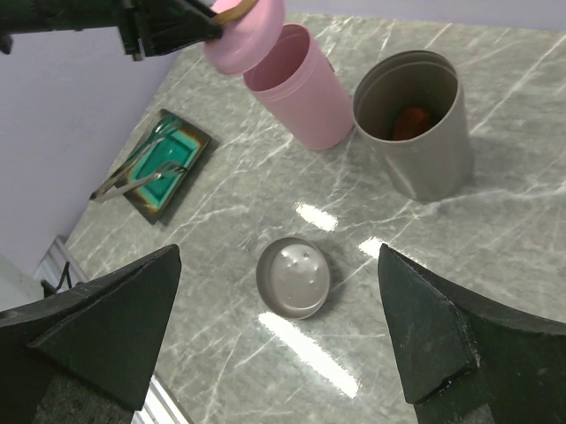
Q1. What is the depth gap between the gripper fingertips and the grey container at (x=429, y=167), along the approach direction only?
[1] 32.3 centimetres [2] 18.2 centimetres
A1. [2] 18.2 centimetres

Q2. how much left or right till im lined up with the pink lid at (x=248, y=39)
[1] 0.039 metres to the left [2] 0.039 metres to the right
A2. [1] 0.039 metres to the left

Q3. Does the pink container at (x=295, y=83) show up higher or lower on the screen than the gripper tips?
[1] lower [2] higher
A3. [2] higher

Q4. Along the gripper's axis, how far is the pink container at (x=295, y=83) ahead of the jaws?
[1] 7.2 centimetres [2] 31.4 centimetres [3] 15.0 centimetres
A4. [2] 31.4 centimetres

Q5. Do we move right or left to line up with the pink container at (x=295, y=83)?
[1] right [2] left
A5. [1] right

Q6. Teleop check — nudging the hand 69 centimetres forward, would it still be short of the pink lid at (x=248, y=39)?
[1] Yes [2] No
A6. [2] No

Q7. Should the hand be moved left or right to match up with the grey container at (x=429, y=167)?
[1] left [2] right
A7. [2] right

